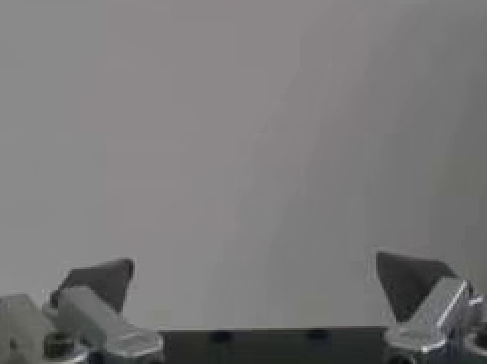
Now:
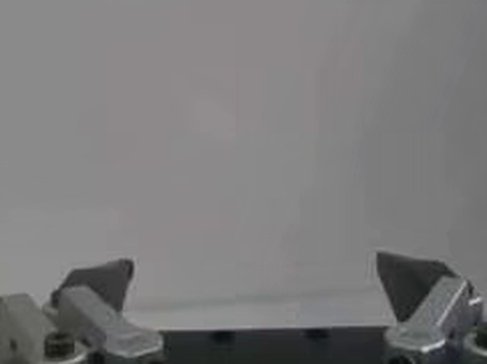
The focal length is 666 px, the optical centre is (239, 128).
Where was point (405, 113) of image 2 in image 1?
[326, 198]
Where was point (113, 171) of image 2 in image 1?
[19, 223]
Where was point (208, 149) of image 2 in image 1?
[123, 212]
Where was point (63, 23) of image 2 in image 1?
out of view
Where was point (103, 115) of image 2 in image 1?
[18, 162]
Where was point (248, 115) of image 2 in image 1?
[169, 181]
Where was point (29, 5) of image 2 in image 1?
out of view
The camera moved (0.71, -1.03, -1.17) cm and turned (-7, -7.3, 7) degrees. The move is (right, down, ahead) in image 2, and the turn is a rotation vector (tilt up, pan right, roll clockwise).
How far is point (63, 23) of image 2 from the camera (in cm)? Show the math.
Match in image 1: out of view, so can't triangulate
Depth ≈ 57.1 cm
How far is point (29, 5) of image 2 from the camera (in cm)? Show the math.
Match in image 1: out of view, so can't triangulate
Depth ≈ 56.5 cm
